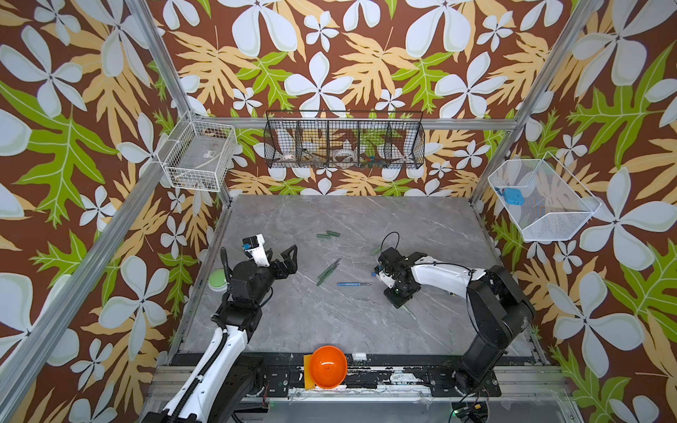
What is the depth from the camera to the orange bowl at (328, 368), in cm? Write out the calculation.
Edge pixels: (313, 382), (342, 353)
True size ≈ 11.2 cm
Apparent size = √((342 - 313)² + (382 - 353)²) = 41 px
Focal length ≈ 260 px
Distance from the camera = focal length · true size / apparent size = 260 · 11.2 / 41 = 71.0 cm
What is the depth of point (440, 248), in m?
1.061
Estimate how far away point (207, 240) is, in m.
1.105
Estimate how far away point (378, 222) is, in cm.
114.4
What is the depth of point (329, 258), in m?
1.029
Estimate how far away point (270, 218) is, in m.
1.164
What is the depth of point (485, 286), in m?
0.489
